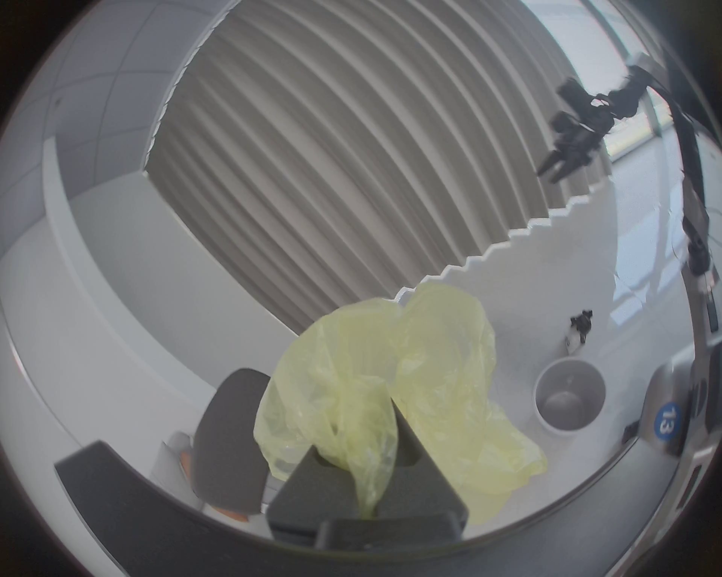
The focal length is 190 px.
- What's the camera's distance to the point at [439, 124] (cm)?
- Somewhere near 78.5 cm.
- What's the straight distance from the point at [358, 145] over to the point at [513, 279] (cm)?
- Approximately 118.3 cm.
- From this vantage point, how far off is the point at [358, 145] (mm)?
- I'd say 894 mm.
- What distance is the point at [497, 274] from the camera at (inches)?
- About 42.5 in from the camera.
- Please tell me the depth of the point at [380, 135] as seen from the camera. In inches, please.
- 32.3 in from the camera.
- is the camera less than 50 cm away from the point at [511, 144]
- no
